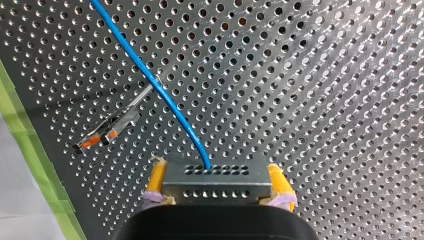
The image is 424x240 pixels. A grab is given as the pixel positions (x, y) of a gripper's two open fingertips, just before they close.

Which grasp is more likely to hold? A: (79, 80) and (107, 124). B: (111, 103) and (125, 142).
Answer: B

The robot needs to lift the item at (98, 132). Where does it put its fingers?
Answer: [[100, 108], [115, 142]]

